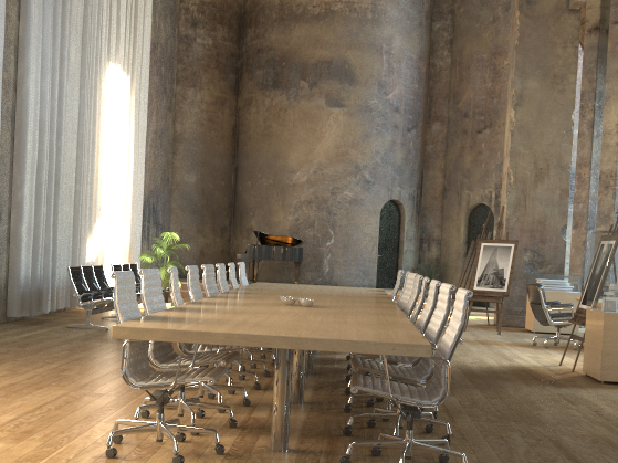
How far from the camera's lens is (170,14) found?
23.8 m

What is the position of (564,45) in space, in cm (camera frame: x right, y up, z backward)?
(450, 327, -1786)

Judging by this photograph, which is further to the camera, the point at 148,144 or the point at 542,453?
the point at 148,144

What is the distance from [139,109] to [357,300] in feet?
39.7

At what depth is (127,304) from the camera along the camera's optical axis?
5.43 metres

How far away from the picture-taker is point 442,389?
16.9 feet

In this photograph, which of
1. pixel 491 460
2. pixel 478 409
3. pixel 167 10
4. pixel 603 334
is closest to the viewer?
pixel 491 460

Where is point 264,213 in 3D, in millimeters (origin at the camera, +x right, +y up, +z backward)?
(-1146, 446, -24986)

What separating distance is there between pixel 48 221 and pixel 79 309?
2.60 meters

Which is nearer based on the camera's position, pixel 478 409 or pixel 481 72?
pixel 478 409

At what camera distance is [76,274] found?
43.4 ft

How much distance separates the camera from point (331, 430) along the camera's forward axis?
645 centimetres

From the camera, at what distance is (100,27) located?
16640mm

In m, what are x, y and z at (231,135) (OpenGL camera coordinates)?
(-2.09, 2.57, -26.18)

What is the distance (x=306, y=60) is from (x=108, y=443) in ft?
66.2

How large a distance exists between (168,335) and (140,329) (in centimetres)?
14

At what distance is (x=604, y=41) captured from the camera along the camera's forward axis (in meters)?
18.9

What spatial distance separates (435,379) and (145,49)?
52.8ft

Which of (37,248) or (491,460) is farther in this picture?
(37,248)

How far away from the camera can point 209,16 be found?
83.3ft

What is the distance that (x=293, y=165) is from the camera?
24.6 metres

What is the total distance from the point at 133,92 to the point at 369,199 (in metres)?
7.58

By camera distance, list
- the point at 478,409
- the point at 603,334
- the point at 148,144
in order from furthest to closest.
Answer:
1. the point at 148,144
2. the point at 603,334
3. the point at 478,409
